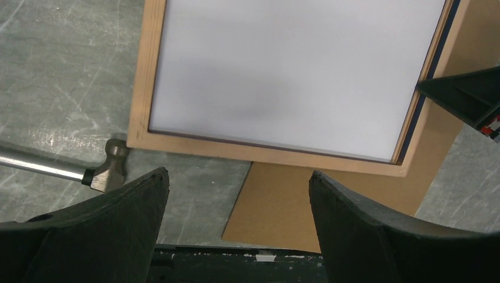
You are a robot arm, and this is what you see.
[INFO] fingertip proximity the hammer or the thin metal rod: The hammer.
